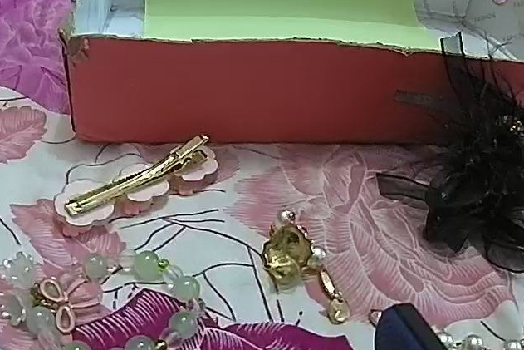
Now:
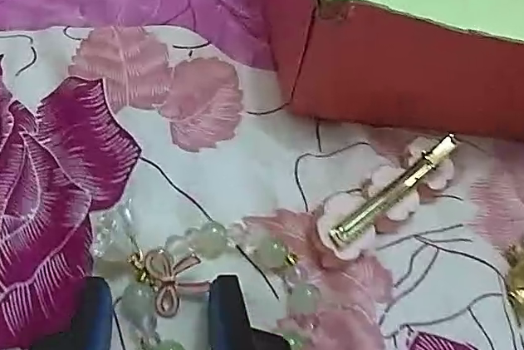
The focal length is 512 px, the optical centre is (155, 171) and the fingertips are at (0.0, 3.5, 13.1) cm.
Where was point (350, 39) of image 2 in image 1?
[97, 70]
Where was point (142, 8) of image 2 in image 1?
out of view
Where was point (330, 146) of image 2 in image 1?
[104, 160]
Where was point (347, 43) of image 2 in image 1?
[97, 74]
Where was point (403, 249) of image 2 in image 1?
[147, 227]
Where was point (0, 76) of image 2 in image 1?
out of view
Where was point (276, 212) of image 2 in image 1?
[36, 201]
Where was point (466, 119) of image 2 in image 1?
[253, 129]
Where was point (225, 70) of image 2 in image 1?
[36, 115]
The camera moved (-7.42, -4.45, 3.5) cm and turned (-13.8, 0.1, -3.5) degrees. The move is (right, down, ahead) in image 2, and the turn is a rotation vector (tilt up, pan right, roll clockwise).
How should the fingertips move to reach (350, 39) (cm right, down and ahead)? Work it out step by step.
In image 1: (97, 70)
Lens distortion: large, but it has little effect on this depth
With the camera's turn undone = (97, 70) rotated by (13.8, -0.1, 3.5) degrees = (102, -71)
Disparity in x = 102 - 350 = -248 px
Pixels from centre = 102 - 155 = -53 px
Depth = (focal length * move right - pixels from centre * move ahead) / disparity = (512 * (-7.42) - (-53) * 3.5) / (-248) = (-3799.04 - (-185.5)) / (-248) = -3613.54 / (-248) = 14.6 cm
Right of the camera ~ 6.0 cm
Down from the camera ~ -4.1 cm
Offset = (right, down, depth) - fingertips = (6.0, -4.1, 14.6) - (0.0, 3.5, 13.1) = (6.0, -7.6, 1.5) cm
If I closed now, would that point be between the fingertips? no
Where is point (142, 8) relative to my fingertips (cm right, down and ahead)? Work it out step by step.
In image 1: out of view, so can't triangulate
Estimated depth ~ 19.0 cm
Right of the camera ~ -0.5 cm
Down from the camera ~ -6.3 cm
Offset = (right, down, depth) - fingertips = (-0.5, -6.3, 19.0) - (0.0, 3.5, 13.1) = (-0.5, -9.8, 5.9) cm
If I closed now, would that point be between the fingertips? no
